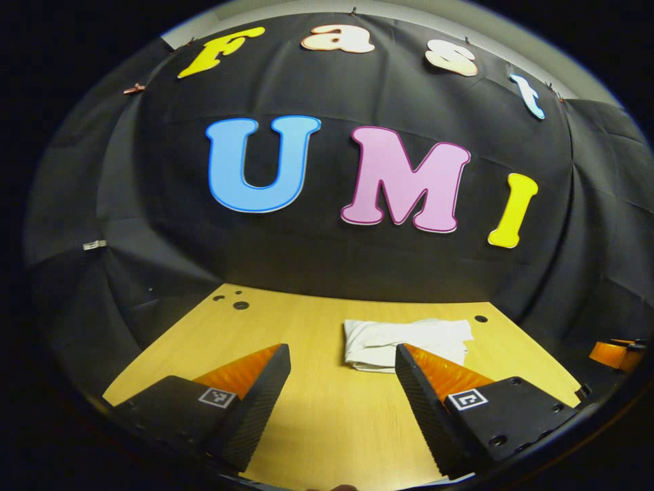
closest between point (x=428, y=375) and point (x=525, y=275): point (x=428, y=375)
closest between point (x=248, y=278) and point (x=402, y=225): point (x=402, y=225)
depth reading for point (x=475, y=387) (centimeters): 6
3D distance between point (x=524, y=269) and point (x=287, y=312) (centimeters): 93
